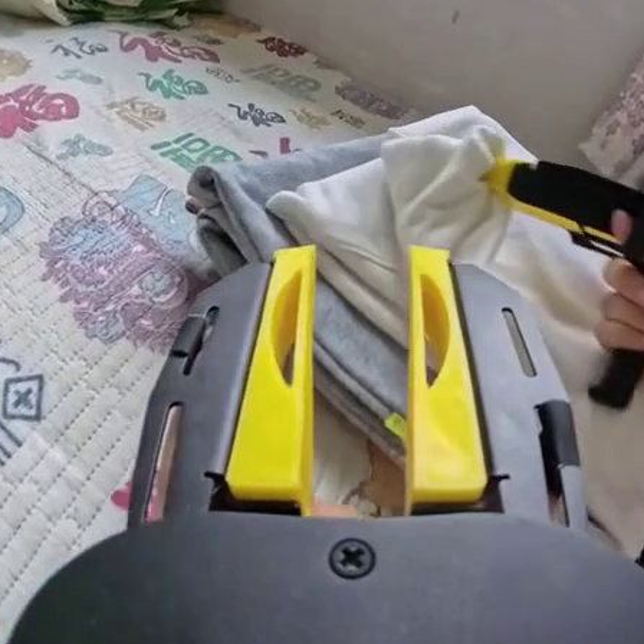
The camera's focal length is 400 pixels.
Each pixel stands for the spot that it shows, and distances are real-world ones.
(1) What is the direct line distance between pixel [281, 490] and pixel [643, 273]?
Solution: 9 inches
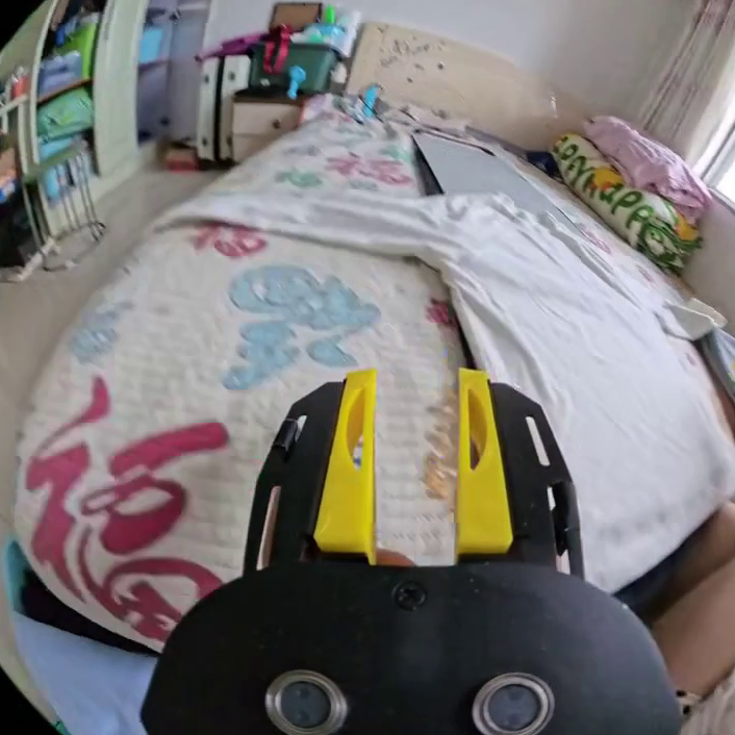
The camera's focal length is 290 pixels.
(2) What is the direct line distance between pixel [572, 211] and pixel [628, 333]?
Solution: 37 inches
